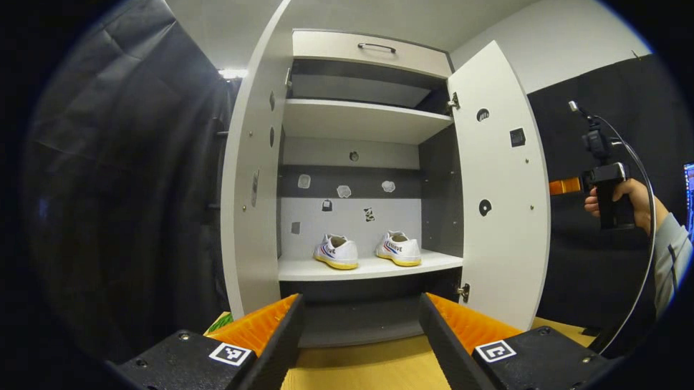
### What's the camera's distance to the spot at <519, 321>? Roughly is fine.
27 centimeters

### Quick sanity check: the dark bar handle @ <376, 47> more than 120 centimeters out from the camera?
no

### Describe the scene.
A white cabinet stands with its doors open, and a pair of white shoes with yellow soles sits on one of its shelves. Two orange-tipped gripper fingers with square black-and-white markers reach in from the bottom of the view. On the right, a hand holds another dark device with an orange tip, in front of dark sheeting.

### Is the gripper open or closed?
It's open.

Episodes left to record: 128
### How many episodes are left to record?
There are 128 episodes left to record.

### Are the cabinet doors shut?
No, the cabinet doors are open.

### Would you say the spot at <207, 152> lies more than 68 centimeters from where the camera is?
yes

